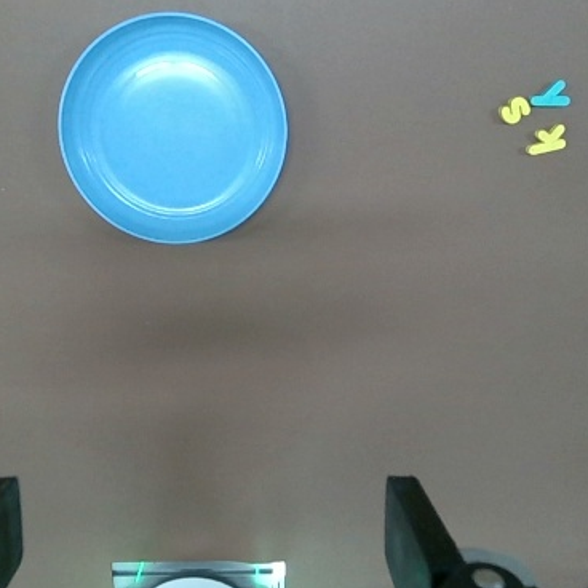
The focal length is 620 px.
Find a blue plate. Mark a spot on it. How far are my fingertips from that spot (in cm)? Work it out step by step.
Where the fingertips would meet: at (205, 490), depth ≈ 16.4 cm
Blue plate: at (170, 112), depth ≈ 54.7 cm
Forward = object depth - fingertip depth = 54.7 - 16.4 = 38.3 cm
Right of the fingertips ≈ -5.5 cm
Down from the fingertips ≈ -18.9 cm
Total distance = √(forward² + right² + down²) = √(38.3² + (-5.5)² + (-18.9)²) = 43.1 cm
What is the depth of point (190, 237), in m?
0.563
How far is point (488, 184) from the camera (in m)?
0.573
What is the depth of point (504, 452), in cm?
65.5
